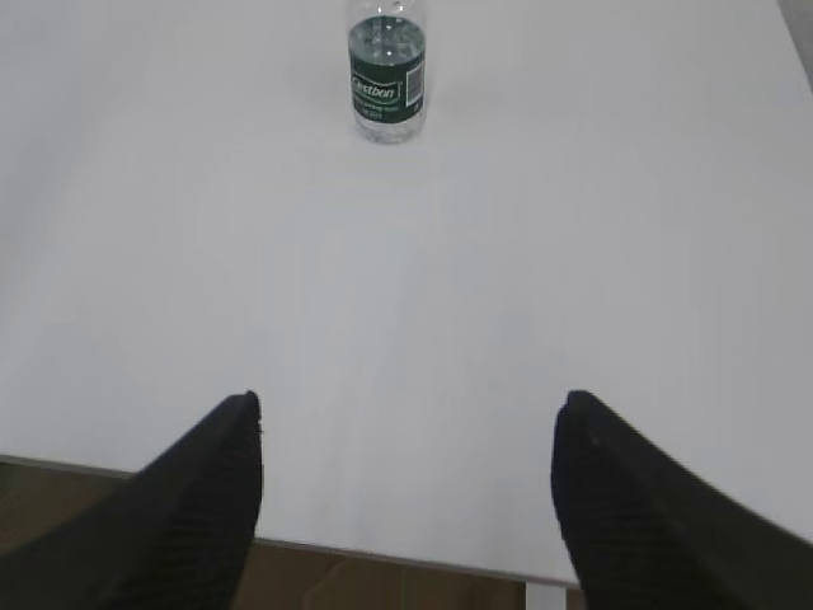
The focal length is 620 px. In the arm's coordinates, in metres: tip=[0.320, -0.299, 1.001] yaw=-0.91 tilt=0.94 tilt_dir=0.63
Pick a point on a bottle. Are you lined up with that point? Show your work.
Bottle: pixel (384, 75)
Where the gripper would land, going straight down: (376, 553)
Error right in the image ≈ 0.003 m
Error up in the image ≈ 0.313 m
Image right, in the arm's axes = (cos(yaw), sin(yaw)) = (cos(-0.91), sin(-0.91)) = (0.614, -0.790)
Image up, in the arm's axes = (-sin(yaw), cos(yaw)) = (0.790, 0.614)
Move = error right × image right + error up × image up = 0.003 × (0.614, -0.790) + 0.313 × (0.790, 0.614) = (0.249, 0.190) m
Target = tip + move = (0.320, -0.299) + (0.249, 0.190) = (0.569, -0.109) m
Distance to move = √(0.249² + 0.190²) = 0.313 m
Lined up (within 0.02 m)? 0.313 ≥ 0.02, so no
